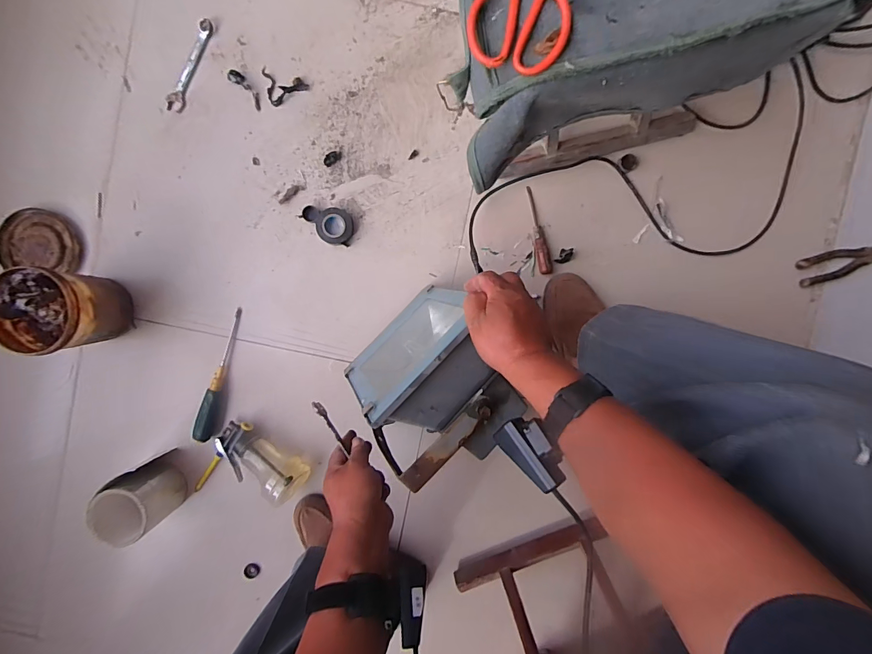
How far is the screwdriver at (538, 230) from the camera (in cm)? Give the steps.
Edges: (526, 186), (547, 275)
True size parallel to the image plane ≈ 15.1 cm
Size in pixels = √((547 - 526)² + (275 - 186)²) = 91 px
Focal length ≈ 410 px
Depth = focal length · true size / size in pixels = 410 · 15.1 / 91 = 68.0 cm
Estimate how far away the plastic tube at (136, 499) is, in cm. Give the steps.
Edges: (93, 535), (177, 467)
True size parallel to the image plane ≈ 18.7 cm
Size in pixels = √((177 - 93)² + (535 - 467)²) = 108 px
Depth = focal length · true size / size in pixels = 410 · 18.7 / 108 = 71.0 cm
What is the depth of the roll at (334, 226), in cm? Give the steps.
Edges: (315, 226), (355, 226)
True size parallel to the image plane ≈ 6.6 cm
Size in pixels = 355 - 315 = 40 px
Depth = focal length · true size / size in pixels = 410 · 6.6 / 40 = 67.7 cm
